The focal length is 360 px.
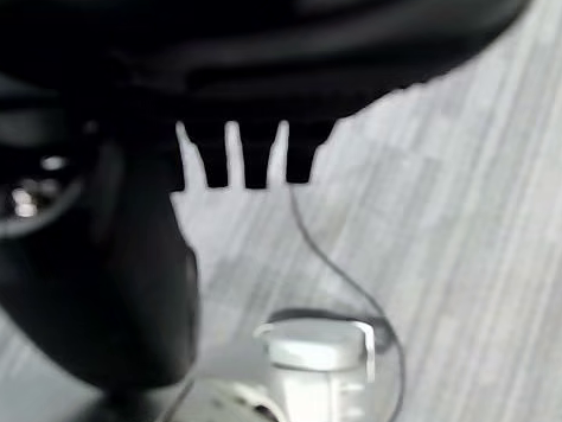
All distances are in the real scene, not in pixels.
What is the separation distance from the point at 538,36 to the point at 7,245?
105.3cm

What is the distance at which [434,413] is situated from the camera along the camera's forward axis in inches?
26.63

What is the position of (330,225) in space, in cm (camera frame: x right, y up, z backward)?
(9.6, -2.9, -72.1)

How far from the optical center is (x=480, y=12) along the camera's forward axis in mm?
55

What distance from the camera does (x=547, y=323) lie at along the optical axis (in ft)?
2.331

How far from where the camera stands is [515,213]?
0.744 m

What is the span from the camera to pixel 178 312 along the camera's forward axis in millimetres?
127

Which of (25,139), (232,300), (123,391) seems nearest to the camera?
(25,139)

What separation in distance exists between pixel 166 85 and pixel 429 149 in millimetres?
778

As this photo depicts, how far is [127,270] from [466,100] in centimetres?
85.4

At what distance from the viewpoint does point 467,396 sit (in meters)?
0.683

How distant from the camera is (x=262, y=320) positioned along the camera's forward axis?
0.681 m

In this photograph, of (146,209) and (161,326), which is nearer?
(146,209)

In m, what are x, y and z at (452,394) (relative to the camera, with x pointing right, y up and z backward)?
(0.303, -0.326, -0.683)

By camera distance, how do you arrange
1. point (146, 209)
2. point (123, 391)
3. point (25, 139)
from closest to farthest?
point (25, 139), point (146, 209), point (123, 391)

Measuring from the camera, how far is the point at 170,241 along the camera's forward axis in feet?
0.359

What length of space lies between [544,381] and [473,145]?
0.452 meters

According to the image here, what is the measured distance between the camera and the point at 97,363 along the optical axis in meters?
0.125

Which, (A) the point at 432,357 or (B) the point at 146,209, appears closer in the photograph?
(B) the point at 146,209

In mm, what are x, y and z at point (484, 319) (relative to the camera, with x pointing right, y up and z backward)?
(372, -199, -706)

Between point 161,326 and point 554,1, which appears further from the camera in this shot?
point 554,1

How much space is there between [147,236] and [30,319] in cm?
3.8

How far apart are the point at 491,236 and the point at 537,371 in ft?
0.814
